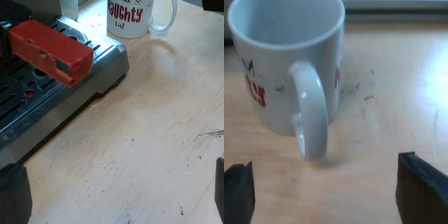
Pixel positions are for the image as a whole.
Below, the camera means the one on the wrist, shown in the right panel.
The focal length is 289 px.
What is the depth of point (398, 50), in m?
0.33
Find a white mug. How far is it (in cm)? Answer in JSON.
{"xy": [283, 62], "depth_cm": 18.9}
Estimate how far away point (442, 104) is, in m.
0.28
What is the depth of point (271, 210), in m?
0.22
